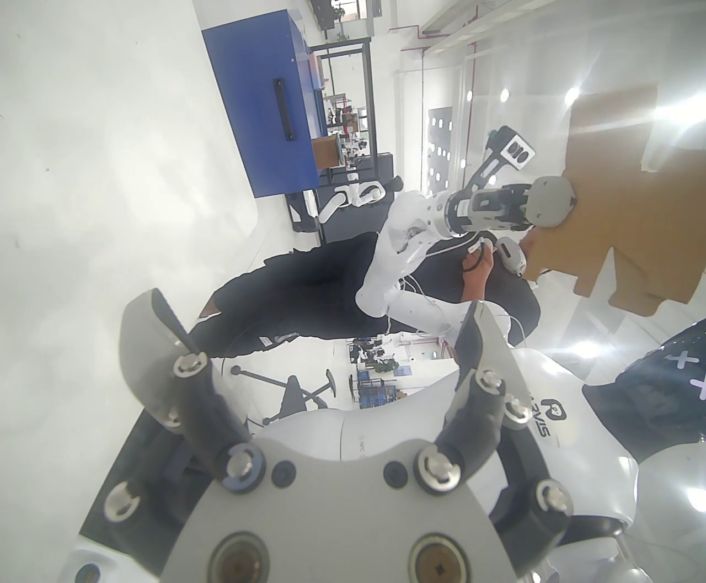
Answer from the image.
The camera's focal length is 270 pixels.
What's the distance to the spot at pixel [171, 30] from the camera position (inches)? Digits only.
14.7
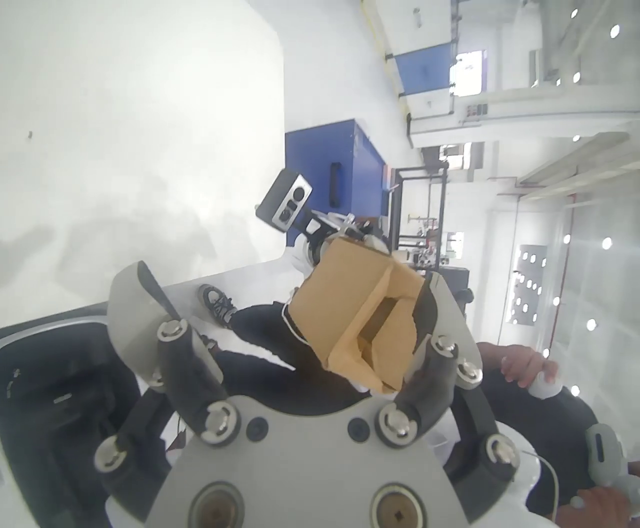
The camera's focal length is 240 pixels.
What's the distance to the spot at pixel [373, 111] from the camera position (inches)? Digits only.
139.2
